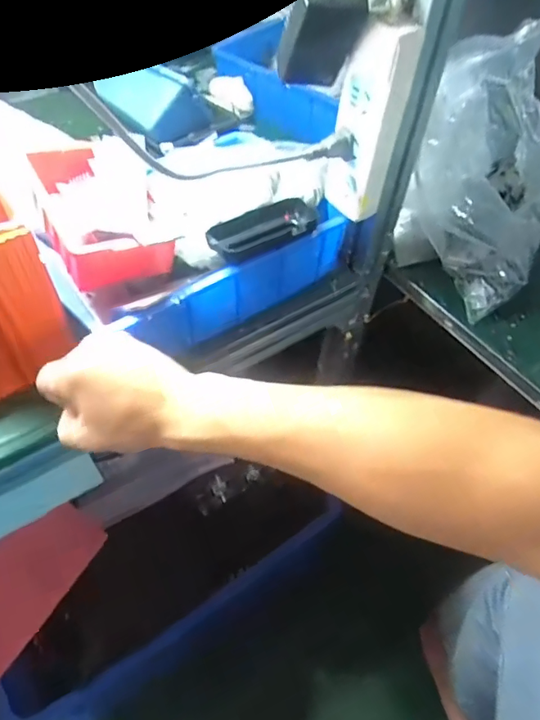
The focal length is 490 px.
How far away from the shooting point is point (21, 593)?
71.4cm

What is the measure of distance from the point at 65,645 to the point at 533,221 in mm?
894

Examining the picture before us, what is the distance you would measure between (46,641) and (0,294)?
0.615 m

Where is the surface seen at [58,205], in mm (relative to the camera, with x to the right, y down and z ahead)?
(-205, -150, 474)

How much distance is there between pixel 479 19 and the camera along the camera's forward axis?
121.3cm

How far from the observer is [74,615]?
77.4cm

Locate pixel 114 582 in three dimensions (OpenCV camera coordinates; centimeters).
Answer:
(-26.6, 38.1, 83.5)

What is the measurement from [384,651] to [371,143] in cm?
90.3

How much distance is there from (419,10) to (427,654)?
98.8 centimetres

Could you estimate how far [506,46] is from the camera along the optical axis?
1.710 ft

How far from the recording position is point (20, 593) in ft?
2.341

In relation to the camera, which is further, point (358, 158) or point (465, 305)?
point (465, 305)

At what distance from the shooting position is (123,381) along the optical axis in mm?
325

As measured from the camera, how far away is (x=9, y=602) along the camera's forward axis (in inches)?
27.87

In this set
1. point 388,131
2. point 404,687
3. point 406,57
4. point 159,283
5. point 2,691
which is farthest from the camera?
point 404,687

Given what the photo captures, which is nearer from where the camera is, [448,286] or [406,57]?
[406,57]

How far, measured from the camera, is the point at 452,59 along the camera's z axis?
1.753ft

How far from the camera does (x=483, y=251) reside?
52.7cm

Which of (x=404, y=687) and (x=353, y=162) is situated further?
(x=404, y=687)

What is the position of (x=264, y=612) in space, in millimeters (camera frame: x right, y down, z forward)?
(-11, 514, 995)

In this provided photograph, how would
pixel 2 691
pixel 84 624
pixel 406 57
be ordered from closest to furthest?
pixel 406 57
pixel 2 691
pixel 84 624

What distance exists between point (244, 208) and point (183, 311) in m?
0.138

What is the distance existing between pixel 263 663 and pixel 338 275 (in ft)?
2.675
